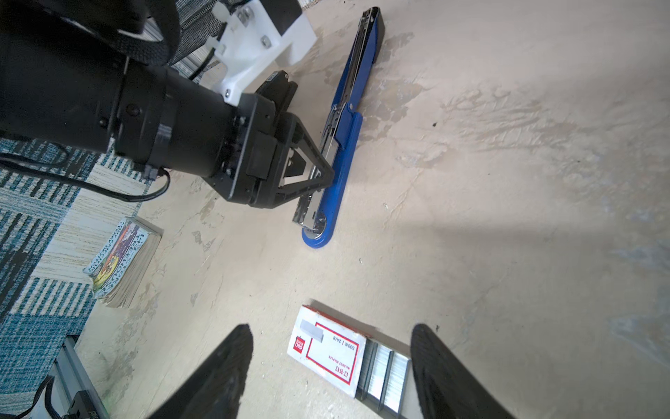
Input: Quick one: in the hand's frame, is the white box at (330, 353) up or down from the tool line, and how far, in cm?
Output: down: 9.3 cm
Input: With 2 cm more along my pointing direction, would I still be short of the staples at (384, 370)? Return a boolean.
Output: true
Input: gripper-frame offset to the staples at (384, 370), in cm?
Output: right: 3.9 cm; down: 8.5 cm; forward: 3.8 cm
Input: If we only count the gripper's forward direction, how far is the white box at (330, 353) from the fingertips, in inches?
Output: approximately 2.2 in
